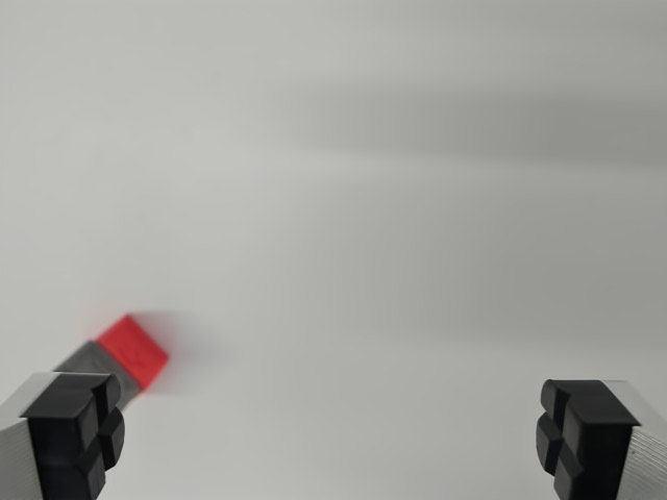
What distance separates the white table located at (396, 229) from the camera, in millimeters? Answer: In this image, the depth of the white table located at (396, 229) is roughly 429 mm.
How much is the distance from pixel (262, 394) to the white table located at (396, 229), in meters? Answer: A straight line from pixel (262, 394) to the white table located at (396, 229) would be 0.187 m long.
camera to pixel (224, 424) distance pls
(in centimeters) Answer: Pixel (224, 424) lies at roughly 47.2 cm from the camera.
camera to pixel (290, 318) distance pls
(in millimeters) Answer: The z-distance from the camera to pixel (290, 318) is 448 mm.
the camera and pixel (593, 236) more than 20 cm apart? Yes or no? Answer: Yes
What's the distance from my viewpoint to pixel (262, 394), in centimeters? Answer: Pixel (262, 394) appears at a camera distance of 46.5 cm.
